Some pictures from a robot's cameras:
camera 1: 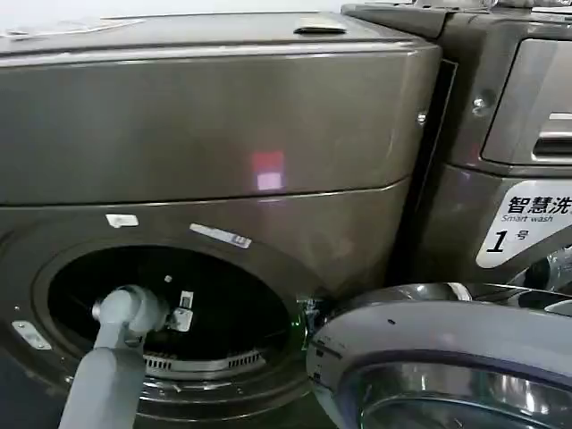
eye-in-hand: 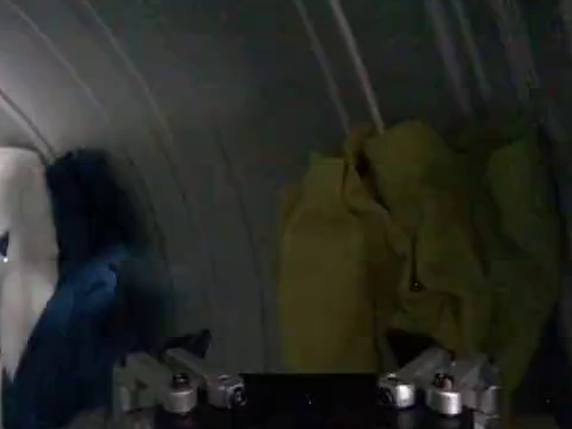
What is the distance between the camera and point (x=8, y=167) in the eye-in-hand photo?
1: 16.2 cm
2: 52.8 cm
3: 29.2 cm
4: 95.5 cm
3: 29.2 cm
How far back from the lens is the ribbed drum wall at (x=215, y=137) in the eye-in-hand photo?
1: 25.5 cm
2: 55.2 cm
1: 25.5 cm
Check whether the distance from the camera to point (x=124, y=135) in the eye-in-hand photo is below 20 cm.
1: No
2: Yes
1: No
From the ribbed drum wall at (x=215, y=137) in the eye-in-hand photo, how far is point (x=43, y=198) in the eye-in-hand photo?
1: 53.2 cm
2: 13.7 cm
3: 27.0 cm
2: 13.7 cm
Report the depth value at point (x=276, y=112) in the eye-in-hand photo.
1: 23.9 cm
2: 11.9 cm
1: 23.9 cm
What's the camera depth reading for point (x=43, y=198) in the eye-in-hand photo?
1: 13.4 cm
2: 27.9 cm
2: 27.9 cm
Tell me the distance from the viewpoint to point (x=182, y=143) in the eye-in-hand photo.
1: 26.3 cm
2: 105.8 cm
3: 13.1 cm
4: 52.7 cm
1: 26.3 cm
